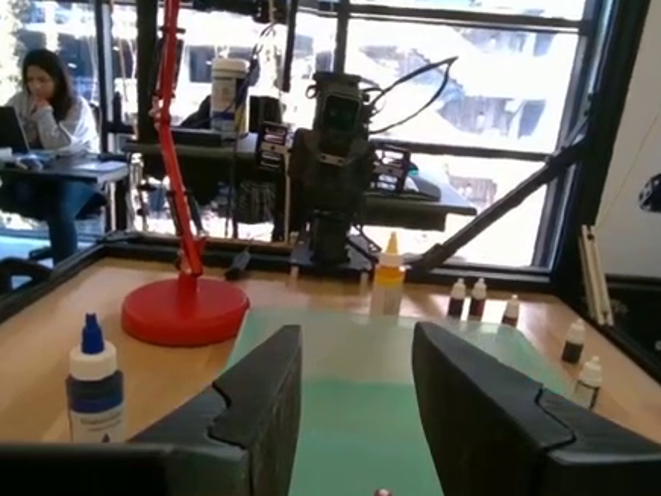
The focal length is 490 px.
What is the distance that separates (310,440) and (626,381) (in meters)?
0.360

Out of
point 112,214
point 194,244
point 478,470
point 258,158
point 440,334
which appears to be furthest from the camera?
point 112,214

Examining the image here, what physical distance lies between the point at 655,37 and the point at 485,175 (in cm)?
259.1

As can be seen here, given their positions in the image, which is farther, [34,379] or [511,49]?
[511,49]

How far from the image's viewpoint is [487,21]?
3138mm

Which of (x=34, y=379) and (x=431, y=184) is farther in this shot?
(x=431, y=184)

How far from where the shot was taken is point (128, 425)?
37.7 cm

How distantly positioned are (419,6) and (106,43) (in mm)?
1992

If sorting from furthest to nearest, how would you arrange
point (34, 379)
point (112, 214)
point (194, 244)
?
point (112, 214)
point (194, 244)
point (34, 379)

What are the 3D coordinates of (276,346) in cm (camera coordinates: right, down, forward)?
(-1.0, 1.8, 9.0)

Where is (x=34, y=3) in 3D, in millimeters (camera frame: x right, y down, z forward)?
(-1874, -1544, 3003)

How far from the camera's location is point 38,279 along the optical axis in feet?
1.958

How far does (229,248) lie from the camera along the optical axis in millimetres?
810

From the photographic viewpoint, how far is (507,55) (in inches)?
125.31

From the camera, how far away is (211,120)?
1406 mm

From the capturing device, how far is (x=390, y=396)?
1.508 feet

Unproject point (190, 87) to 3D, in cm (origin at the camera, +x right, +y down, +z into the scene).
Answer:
(-86.3, -98.5, 298.2)

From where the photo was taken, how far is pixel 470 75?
3.218 meters

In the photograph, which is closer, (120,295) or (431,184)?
(120,295)

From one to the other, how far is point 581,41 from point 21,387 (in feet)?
11.839

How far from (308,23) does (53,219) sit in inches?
77.99

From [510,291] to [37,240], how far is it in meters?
3.523

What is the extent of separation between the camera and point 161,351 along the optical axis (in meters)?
0.496
